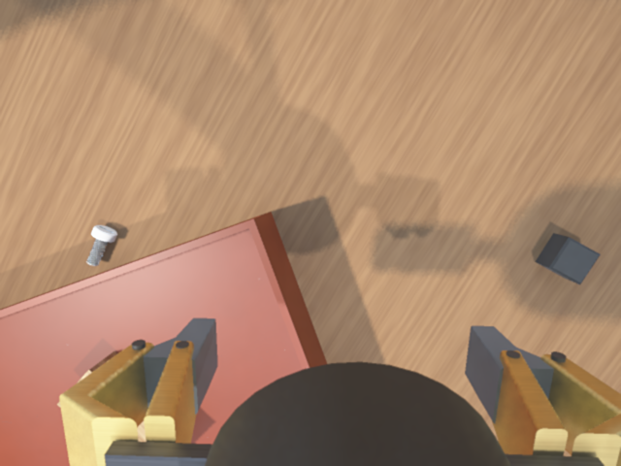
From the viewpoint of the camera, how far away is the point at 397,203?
0.932 ft

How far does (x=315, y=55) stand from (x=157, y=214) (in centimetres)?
15.0

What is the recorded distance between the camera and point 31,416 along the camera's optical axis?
12.58 inches

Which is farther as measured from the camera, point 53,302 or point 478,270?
point 53,302

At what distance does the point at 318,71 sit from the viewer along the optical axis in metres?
0.277

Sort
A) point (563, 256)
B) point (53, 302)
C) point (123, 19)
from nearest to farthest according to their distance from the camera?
point (563, 256) → point (123, 19) → point (53, 302)

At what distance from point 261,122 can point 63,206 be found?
5.97 inches

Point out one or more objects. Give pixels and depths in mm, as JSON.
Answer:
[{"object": "block", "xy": [568, 258], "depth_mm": 259}, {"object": "bin", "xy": [155, 316], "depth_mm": 303}, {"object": "bolt", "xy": [100, 243], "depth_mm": 291}]

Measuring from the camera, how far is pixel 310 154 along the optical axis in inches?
11.19

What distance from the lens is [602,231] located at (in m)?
0.277

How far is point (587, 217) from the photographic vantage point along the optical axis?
0.276 m

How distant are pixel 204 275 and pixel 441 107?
0.634 ft

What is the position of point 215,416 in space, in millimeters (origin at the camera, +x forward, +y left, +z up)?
(309, 68, -132)

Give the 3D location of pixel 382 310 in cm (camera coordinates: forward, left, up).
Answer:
(29.3, -4.9, -5.3)

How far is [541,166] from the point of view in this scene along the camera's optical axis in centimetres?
27.5

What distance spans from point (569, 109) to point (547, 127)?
0.017 m

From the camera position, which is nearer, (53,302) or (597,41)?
(597,41)

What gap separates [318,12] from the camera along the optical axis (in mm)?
273
